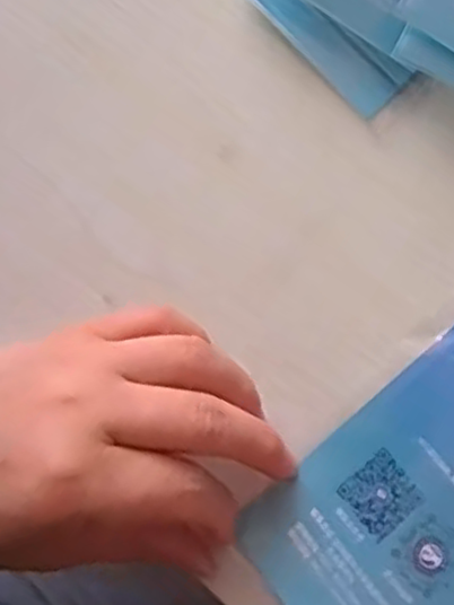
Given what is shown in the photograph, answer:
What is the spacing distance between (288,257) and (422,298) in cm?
5.6

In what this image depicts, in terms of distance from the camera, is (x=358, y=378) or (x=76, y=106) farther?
(x=76, y=106)

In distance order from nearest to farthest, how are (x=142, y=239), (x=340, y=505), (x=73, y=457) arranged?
(x=73, y=457)
(x=340, y=505)
(x=142, y=239)

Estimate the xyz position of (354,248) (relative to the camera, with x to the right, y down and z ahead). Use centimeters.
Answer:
(5.1, -2.1, 29.7)

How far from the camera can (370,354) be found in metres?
0.285

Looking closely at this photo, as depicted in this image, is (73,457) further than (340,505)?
No

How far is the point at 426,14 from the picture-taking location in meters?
0.264

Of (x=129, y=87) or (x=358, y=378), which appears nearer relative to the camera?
(x=358, y=378)

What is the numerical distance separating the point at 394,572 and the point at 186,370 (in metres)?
0.102

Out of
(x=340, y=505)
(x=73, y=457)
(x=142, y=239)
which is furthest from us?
(x=142, y=239)

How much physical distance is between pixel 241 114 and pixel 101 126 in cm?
5.8

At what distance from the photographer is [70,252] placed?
306 mm

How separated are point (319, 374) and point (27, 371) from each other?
10.2cm

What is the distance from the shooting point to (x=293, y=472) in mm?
281

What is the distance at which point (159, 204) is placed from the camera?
1.017 feet

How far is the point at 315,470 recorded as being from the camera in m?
0.281

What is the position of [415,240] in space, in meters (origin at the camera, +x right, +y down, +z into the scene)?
(0.074, -0.024, 0.291)

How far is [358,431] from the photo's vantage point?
0.918 ft

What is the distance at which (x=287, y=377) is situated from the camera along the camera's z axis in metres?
0.290

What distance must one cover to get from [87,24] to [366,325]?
0.172m

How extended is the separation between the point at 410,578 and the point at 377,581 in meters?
0.011

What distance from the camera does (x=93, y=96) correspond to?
31.4cm

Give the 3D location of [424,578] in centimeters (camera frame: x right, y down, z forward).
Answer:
(6.9, 9.4, 27.3)
